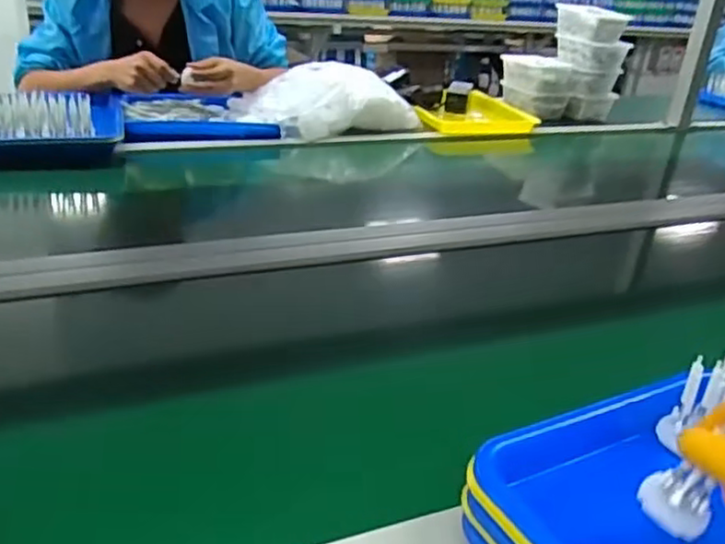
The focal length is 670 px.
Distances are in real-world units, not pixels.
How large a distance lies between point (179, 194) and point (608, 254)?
1042 mm

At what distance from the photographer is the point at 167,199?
1.50 meters

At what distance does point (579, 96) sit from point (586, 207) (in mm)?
248

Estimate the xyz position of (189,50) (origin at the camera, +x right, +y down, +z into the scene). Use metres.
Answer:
(-0.356, -0.456, 1.369)

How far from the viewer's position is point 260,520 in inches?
31.90

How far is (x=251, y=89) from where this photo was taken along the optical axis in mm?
1293

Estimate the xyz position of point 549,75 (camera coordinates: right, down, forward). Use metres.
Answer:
(0.389, -0.410, 1.406)

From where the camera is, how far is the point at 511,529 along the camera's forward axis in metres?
0.37

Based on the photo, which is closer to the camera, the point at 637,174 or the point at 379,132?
the point at 379,132

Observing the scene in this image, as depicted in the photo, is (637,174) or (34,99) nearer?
(34,99)

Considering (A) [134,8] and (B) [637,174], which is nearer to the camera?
(A) [134,8]

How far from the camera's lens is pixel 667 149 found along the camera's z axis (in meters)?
1.45

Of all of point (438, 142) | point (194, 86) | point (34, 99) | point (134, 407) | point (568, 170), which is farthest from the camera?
point (568, 170)

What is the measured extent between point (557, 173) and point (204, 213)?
0.82m

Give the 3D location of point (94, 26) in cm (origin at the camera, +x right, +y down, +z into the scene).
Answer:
(-54.2, -49.6, 134.1)

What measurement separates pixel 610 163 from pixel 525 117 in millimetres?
246

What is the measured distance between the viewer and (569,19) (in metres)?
1.43

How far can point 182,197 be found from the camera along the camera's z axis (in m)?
1.52

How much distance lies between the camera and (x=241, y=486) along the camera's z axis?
2.650ft

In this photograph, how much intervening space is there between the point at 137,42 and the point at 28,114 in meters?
0.40

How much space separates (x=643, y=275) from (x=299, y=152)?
939 millimetres

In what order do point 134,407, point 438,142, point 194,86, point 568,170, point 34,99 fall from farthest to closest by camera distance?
point 568,170, point 438,142, point 194,86, point 34,99, point 134,407

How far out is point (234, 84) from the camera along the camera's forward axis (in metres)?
1.26
